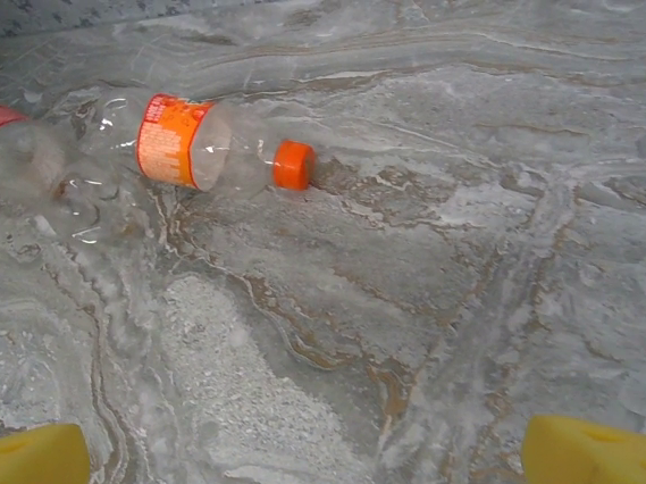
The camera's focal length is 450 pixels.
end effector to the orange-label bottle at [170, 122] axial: 0.230 m
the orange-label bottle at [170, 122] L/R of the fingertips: left
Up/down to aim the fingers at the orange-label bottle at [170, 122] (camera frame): up
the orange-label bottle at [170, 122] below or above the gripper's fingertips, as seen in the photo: above
